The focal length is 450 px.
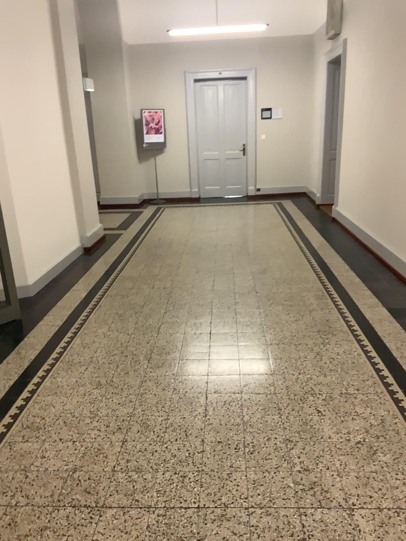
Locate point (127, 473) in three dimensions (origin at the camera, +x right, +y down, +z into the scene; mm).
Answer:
(-338, 938, 2014)

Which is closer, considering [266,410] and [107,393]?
[266,410]

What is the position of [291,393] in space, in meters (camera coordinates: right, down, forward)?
(0.51, 0.73, 2.56)

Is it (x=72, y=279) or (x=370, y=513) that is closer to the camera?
(x=370, y=513)

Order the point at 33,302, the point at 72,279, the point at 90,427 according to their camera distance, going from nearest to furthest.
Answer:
the point at 90,427 → the point at 33,302 → the point at 72,279

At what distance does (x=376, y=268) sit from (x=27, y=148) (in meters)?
3.64

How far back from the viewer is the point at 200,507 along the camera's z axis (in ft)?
5.98

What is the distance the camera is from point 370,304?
3686 mm

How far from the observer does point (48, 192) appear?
15.6 ft

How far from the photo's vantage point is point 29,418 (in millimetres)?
2430

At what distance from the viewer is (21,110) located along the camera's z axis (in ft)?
13.6

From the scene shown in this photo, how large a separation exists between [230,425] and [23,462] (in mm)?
1013

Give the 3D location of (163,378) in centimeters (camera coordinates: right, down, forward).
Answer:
(-24, 70, 277)

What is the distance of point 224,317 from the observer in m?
3.60

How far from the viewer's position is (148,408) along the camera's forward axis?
2488mm

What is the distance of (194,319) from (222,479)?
171 cm

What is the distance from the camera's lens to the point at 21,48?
13.6 feet

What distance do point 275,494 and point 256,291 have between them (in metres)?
2.36

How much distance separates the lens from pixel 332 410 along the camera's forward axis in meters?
2.39

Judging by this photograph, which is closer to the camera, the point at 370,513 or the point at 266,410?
the point at 370,513

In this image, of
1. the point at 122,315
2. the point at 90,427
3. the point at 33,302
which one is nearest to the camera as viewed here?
the point at 90,427

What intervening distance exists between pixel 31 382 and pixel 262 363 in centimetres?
145

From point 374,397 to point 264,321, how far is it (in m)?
1.16
